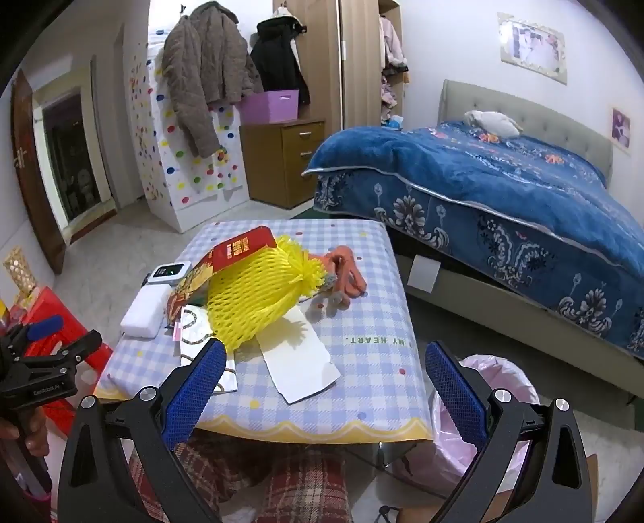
Report the depth value at the blue checked cloth seen at (362, 322). Round it. Write numbers in words.
Answer: thirty-four centimetres
How far is the red printed carton seen at (242, 246) from where the picture was taken? Round it. Write numbers in words.
Answer: thirty-three centimetres
How much more distant than the white foam block seen at (145, 312) is the pink liner seen at (515, 379)? Round it. Write numbers in words.
Answer: seven centimetres
What's the additional depth of the spot at pixel (421, 292) compared with the blue cover seen at (503, 193)? Round it. Write numbers in words.
Answer: thirty centimetres
I need the actual distance from the spot at pixel (274, 155) to the white paper strip seen at (302, 362), not the on-screen one. Round it. Write numbers in words.
Answer: one hundred forty-seven centimetres
Does the orange rubber glove seen at (346, 270) lie farther from the camera than the white paper strip seen at (302, 362)?
Answer: yes
Camera-to-spot at pixel (206, 243) range? Round it. Write numbers in words.
Answer: fifty-two centimetres
